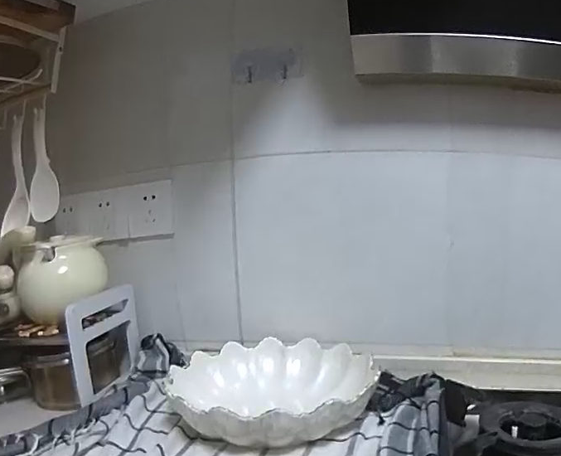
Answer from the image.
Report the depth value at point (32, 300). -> 0.725 m.
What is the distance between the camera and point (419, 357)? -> 0.734 m.
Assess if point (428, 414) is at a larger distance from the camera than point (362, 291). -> No.
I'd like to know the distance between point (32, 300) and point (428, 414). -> 0.598 m.
